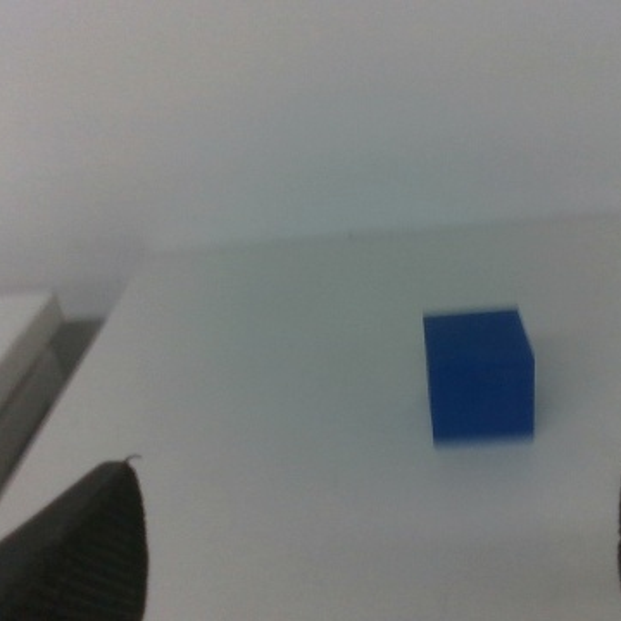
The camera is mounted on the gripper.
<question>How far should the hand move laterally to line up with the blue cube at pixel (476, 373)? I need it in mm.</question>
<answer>right 53 mm</answer>
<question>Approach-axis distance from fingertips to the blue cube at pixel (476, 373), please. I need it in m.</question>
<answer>0.235 m</answer>
